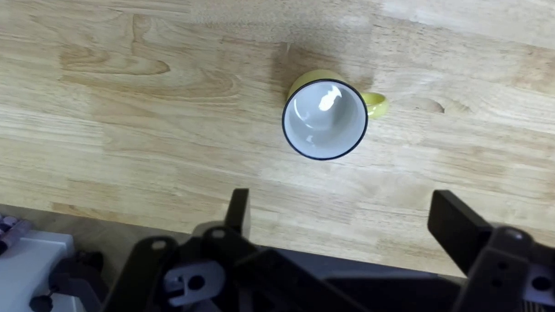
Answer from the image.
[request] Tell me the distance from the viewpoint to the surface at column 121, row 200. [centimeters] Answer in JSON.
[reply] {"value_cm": 54}
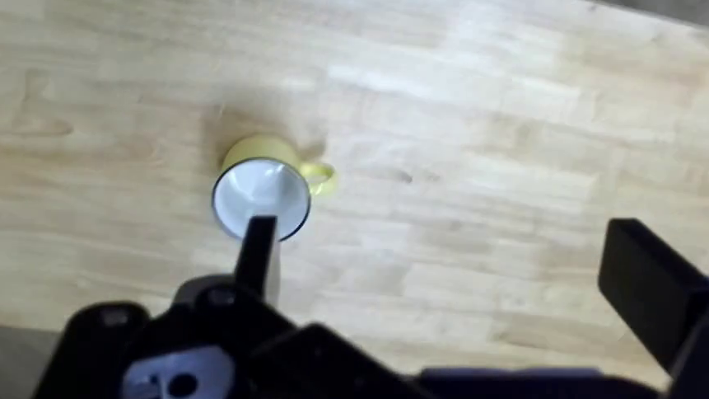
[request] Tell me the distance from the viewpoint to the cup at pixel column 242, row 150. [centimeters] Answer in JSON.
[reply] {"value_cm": 61}
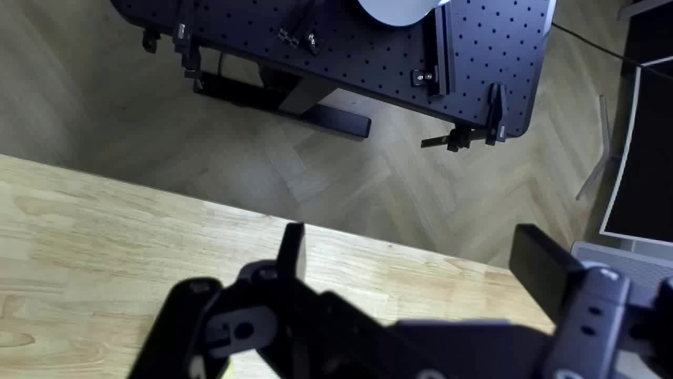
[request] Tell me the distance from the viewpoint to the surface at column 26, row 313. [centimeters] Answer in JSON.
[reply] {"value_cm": 55}
